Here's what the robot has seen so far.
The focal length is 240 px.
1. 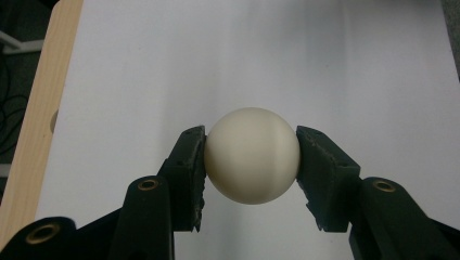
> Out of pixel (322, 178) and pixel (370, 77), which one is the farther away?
pixel (370, 77)
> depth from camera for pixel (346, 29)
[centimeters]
27.8 centimeters
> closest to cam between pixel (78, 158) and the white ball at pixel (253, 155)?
the white ball at pixel (253, 155)
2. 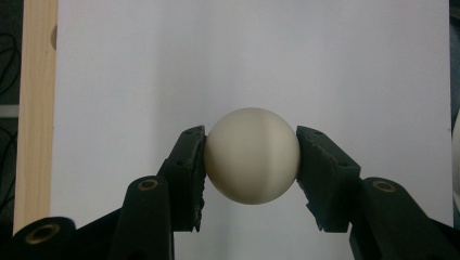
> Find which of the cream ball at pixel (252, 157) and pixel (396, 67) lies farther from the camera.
pixel (396, 67)
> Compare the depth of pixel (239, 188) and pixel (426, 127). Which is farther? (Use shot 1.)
pixel (426, 127)
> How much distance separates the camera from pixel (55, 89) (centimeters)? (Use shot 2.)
35.9 centimeters
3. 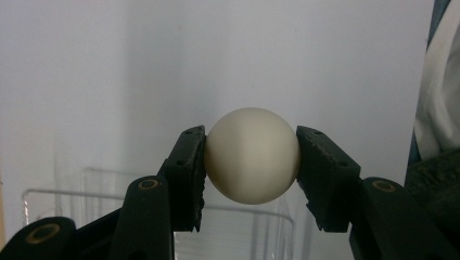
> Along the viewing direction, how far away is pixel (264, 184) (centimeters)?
7.8 centimeters
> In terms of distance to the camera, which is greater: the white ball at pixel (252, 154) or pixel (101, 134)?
pixel (101, 134)
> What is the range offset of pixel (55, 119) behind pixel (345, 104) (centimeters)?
4.5 centimeters
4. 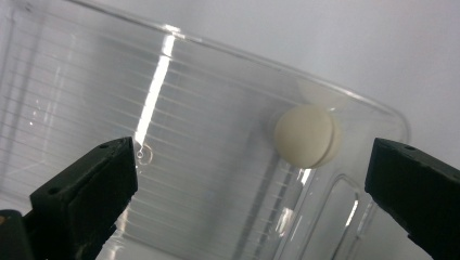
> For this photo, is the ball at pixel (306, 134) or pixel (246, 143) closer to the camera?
the ball at pixel (306, 134)
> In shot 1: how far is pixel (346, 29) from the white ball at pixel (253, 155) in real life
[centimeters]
27.2 centimeters
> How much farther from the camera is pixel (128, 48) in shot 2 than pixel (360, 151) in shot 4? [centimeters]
15.1 centimeters
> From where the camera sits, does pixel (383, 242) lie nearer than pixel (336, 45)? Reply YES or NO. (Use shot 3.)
YES
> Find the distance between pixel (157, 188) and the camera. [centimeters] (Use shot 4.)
18.9 centimeters
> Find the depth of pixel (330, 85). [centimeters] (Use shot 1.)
26.7 centimeters
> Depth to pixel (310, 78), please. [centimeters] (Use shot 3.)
25.6 centimeters
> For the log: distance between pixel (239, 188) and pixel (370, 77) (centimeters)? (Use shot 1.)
24.8 centimeters
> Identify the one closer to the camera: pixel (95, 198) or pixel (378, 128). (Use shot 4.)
pixel (95, 198)
